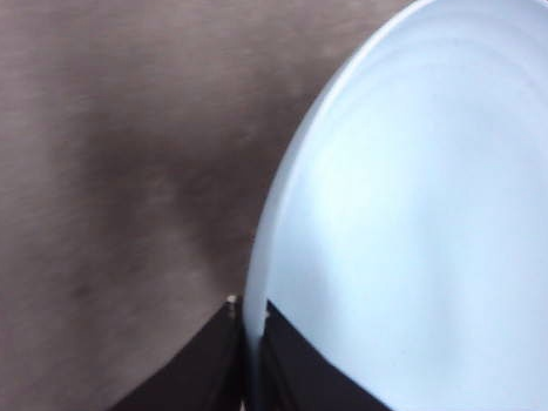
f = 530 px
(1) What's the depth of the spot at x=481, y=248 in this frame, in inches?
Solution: 8.3 in
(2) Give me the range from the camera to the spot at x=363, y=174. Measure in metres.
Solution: 0.175 m
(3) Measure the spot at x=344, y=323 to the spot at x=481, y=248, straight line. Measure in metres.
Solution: 0.072 m
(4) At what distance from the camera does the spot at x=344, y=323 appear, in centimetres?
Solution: 17.2 cm
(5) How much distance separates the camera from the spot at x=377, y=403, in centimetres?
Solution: 8.4 cm
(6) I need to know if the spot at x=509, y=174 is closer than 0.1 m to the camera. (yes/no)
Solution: No
